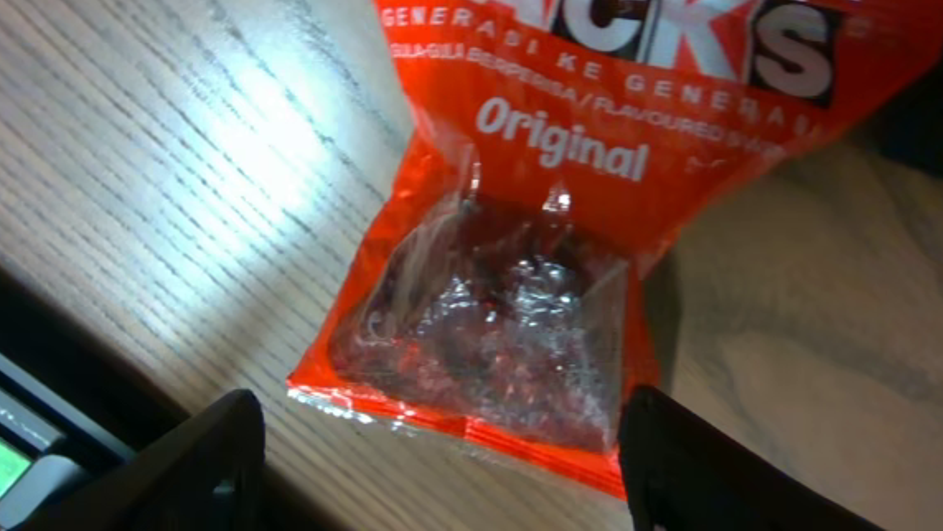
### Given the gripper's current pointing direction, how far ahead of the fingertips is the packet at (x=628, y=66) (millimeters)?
~31 millimeters.

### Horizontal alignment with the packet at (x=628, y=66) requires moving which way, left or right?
Right.

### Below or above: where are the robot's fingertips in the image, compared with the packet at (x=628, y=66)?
Below.

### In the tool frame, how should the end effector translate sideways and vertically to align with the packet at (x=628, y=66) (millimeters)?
Right by 35 millimeters and up by 58 millimeters.

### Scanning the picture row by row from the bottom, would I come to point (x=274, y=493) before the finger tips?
Yes.

